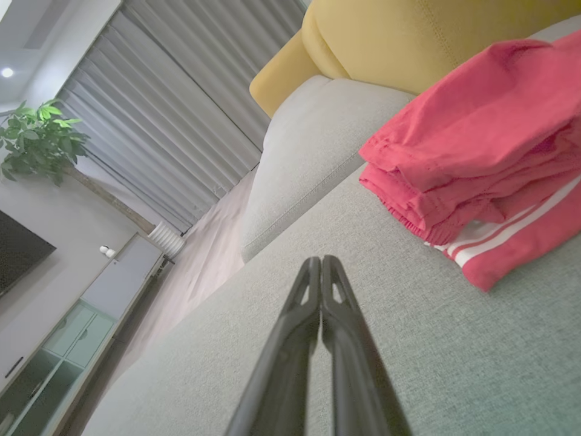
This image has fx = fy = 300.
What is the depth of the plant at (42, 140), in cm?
279.4
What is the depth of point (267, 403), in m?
0.058
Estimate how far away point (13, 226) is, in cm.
229.9
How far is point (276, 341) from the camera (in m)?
0.071
